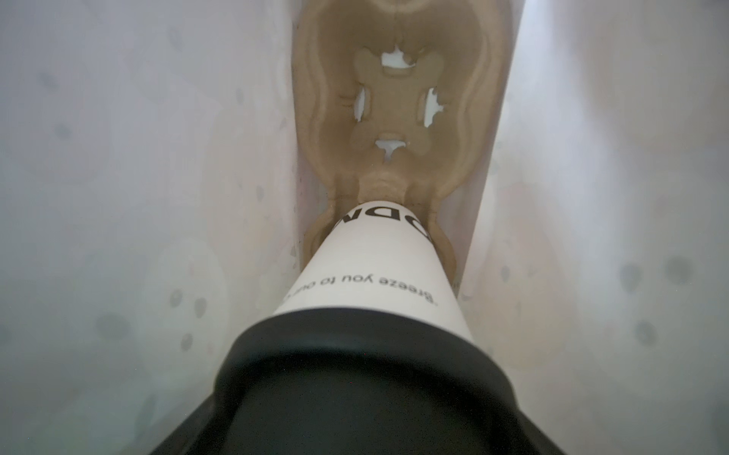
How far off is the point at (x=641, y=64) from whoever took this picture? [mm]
I'd say 156 millimetres.
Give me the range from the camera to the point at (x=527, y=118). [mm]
Roughly 174 millimetres from the viewpoint.
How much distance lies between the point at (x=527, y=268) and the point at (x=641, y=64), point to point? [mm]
~138 millimetres
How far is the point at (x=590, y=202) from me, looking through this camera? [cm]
Somewhere near 18.6 centimetres.
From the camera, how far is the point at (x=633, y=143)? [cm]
17.0 centimetres, roughly.
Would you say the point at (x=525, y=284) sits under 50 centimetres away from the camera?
Yes
